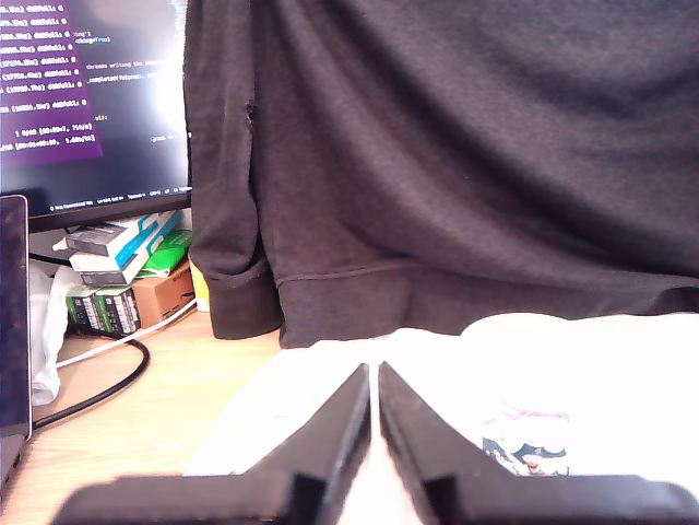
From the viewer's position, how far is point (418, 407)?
10.2 centimetres

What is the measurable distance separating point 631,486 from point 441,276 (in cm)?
40.3

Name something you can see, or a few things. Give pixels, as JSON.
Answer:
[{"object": "cable", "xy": [106, 393]}, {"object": "monitor", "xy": [87, 98]}, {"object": "cup", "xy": [568, 394]}]

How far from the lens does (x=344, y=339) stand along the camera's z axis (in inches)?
18.90

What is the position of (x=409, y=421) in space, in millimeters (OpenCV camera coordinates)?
(11, 31, 96)

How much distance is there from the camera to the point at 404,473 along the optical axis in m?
0.089

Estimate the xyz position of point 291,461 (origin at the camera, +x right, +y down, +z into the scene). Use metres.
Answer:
(-0.010, 0.033, 0.083)

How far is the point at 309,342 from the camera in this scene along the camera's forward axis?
47.6 cm

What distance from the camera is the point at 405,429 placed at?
93mm

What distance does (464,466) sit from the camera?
0.261ft

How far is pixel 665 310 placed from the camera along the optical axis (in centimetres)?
45.8

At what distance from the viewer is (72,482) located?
345 mm
